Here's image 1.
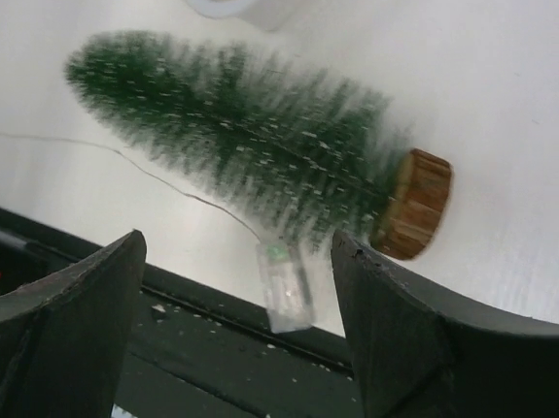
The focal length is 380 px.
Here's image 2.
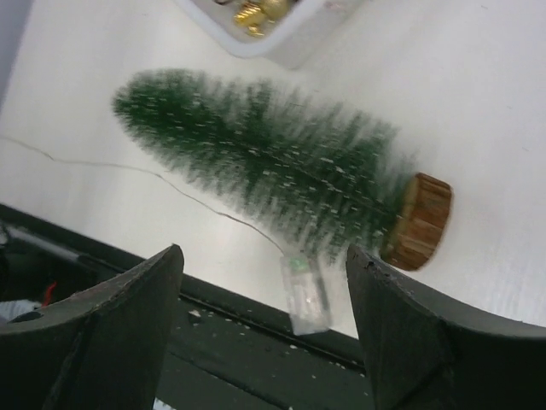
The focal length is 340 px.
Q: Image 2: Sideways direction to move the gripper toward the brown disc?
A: Right.
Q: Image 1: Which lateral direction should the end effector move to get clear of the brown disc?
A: Left.
